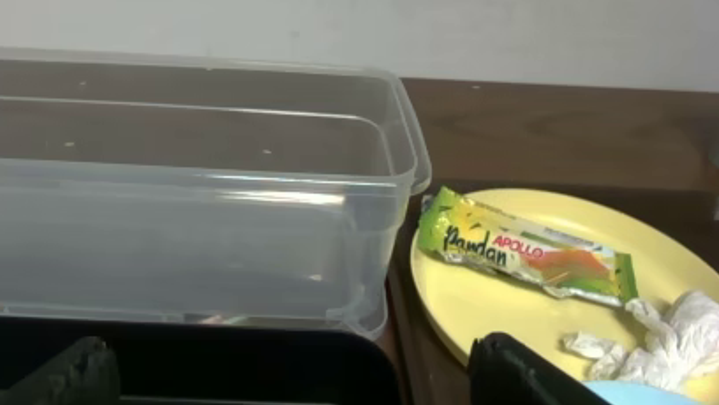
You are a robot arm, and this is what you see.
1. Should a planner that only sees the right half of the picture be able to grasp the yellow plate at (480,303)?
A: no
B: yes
B
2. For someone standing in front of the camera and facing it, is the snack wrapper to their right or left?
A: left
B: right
A
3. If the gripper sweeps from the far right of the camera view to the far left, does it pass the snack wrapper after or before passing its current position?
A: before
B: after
A
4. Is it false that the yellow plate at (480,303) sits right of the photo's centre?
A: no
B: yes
A
